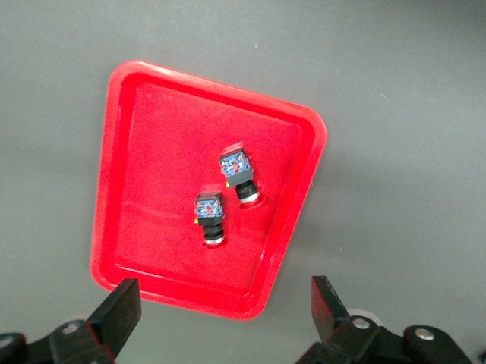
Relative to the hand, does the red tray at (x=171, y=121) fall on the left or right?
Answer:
left
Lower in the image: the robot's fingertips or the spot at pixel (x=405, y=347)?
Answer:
the spot at pixel (x=405, y=347)
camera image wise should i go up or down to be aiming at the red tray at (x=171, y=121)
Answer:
up
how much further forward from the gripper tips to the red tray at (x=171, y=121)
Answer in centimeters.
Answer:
21.7
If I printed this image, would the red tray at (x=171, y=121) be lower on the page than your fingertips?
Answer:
no
